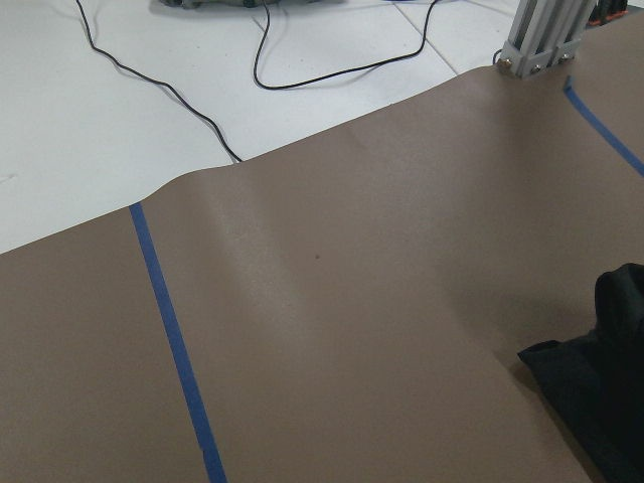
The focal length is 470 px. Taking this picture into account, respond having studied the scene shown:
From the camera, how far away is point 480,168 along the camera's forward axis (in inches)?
15.65

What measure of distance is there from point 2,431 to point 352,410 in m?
0.238

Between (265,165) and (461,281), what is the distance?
0.193 meters

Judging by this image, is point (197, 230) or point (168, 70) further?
point (168, 70)

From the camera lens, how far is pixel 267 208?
1.282 feet

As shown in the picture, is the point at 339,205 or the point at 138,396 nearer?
the point at 138,396

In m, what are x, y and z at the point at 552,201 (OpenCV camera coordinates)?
(0.186, -0.034, 0.377)

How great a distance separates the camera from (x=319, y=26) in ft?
2.188

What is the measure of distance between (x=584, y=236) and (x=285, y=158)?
0.824 ft

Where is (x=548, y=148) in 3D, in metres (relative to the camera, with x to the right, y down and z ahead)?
(0.195, -0.083, 0.404)

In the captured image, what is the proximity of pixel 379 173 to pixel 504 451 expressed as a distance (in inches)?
9.01

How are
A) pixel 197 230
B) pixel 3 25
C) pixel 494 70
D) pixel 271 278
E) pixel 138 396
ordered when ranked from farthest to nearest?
pixel 3 25
pixel 494 70
pixel 197 230
pixel 271 278
pixel 138 396

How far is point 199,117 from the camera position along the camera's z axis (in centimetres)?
59.3

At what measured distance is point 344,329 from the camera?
1.102 feet

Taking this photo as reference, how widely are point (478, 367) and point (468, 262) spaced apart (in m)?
0.080

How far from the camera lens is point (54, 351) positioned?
1.120 feet

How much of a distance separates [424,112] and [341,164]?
0.315 feet

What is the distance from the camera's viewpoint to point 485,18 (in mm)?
654

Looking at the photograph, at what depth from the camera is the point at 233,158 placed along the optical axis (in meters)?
0.557

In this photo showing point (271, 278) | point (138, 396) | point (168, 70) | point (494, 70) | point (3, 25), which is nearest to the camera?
point (138, 396)

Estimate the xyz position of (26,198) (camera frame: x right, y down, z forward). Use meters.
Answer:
(-0.344, -0.053, 0.542)

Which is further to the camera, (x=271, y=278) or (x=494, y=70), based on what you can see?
(x=494, y=70)

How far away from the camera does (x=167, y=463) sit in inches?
11.82
